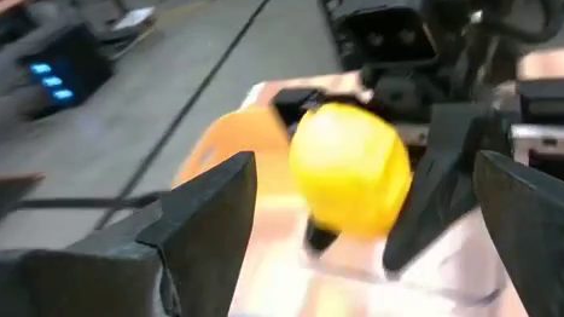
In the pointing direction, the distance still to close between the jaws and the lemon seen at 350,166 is 4.1cm.
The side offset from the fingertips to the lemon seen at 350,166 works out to 0.2cm left.
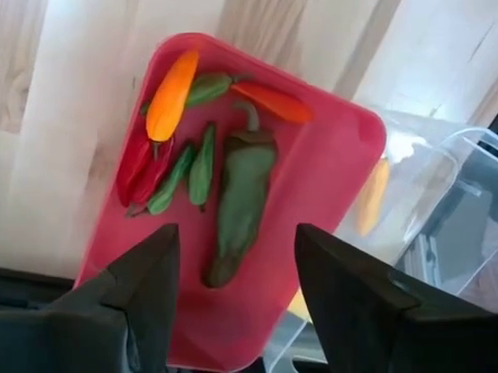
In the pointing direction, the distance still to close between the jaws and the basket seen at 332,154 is 10.6cm.
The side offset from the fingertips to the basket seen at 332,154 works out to 6.5cm right.
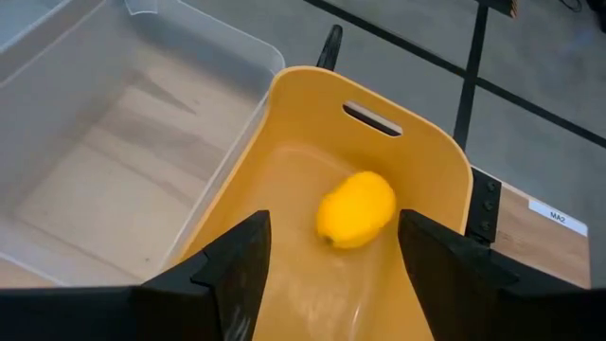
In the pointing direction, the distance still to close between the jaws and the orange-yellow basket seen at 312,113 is 13.6cm.
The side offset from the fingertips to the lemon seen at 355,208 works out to 2.1cm right.
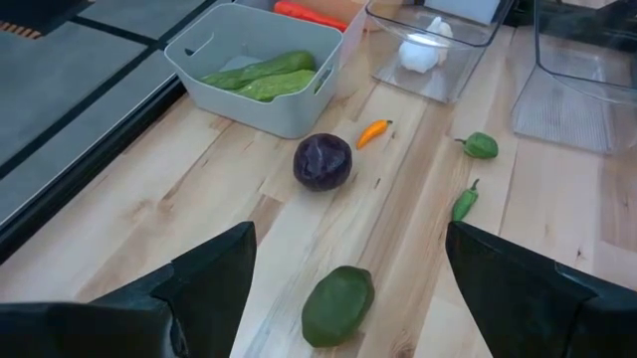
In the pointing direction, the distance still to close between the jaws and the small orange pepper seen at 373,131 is 30.7cm.
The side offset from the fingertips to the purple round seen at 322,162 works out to 1.0cm left.
